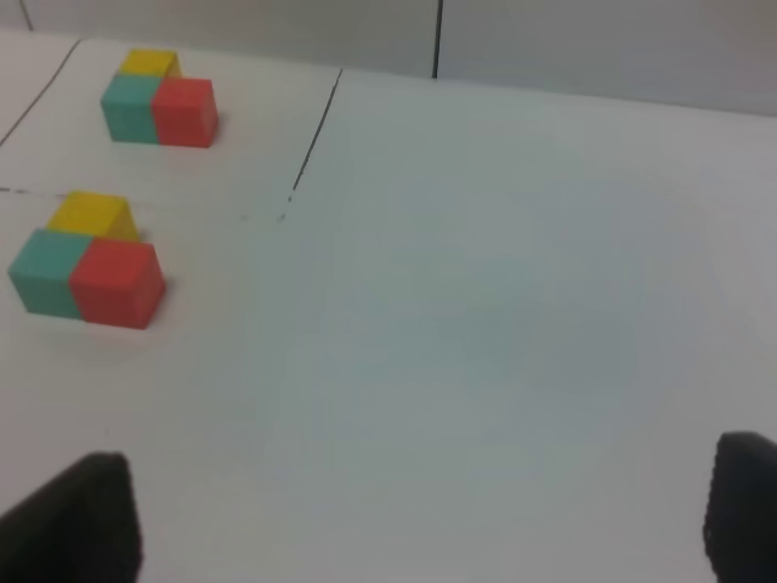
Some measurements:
required lateral move for the teal cube at (41, 267): left
the yellow cube at (88, 213) camera depth: 0.475 m
left or right the yellow cube at (88, 213): left
